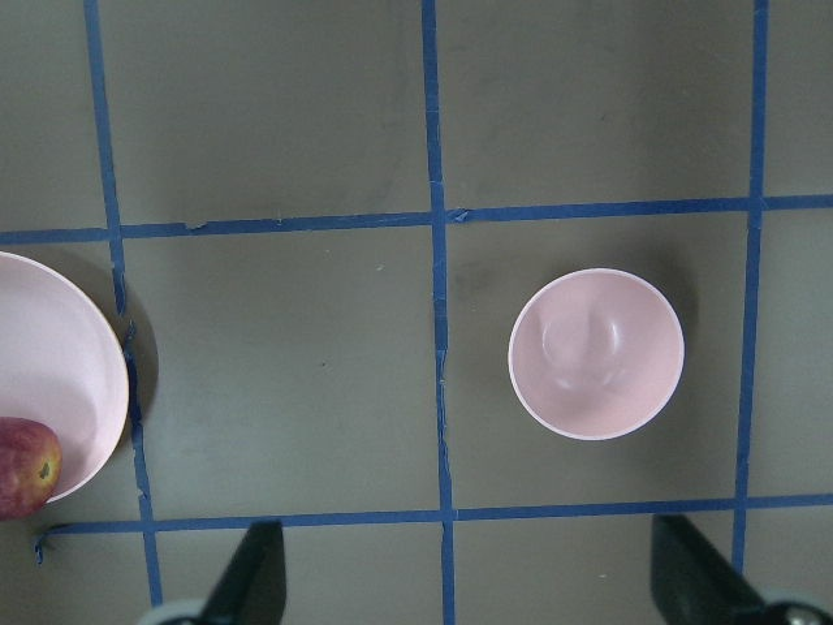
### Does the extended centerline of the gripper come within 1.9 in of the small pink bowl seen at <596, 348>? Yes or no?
no

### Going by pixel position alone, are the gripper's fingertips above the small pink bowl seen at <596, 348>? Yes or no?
no

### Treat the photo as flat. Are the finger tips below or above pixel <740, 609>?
above

